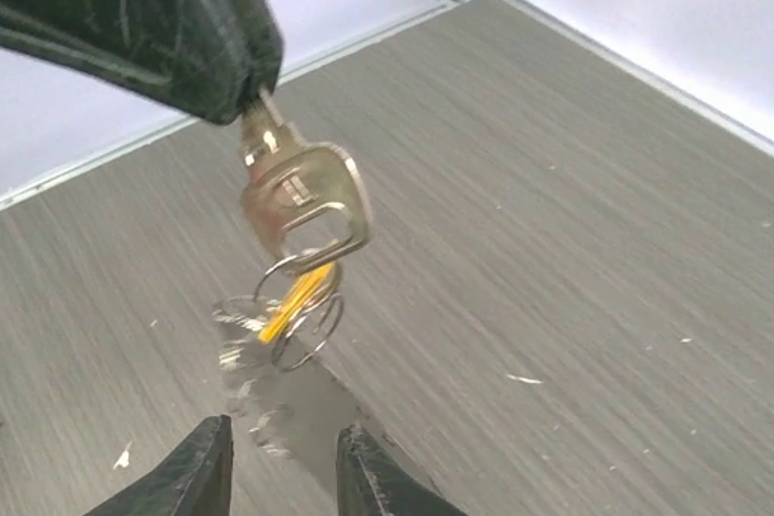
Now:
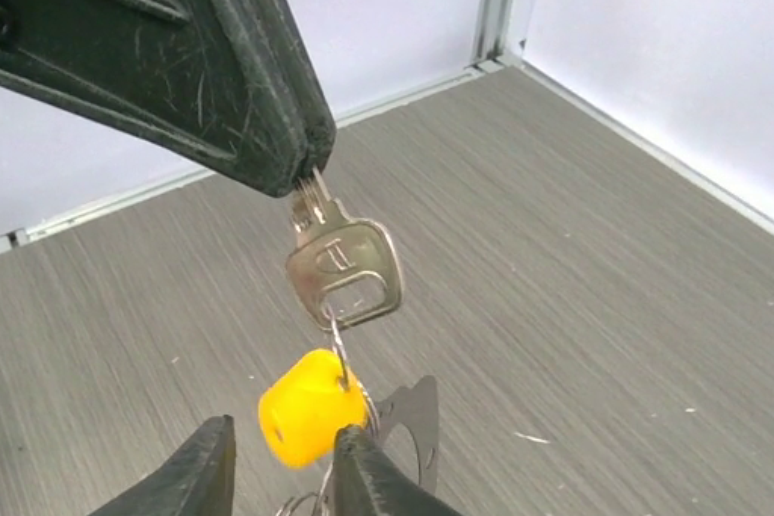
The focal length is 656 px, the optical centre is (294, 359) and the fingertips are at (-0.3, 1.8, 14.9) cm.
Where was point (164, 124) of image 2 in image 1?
[86, 48]
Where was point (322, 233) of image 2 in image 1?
[277, 163]
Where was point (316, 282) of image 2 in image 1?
[276, 219]
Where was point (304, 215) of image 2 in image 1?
[254, 144]
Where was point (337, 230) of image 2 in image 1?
[293, 159]
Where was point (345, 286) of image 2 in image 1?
[307, 222]
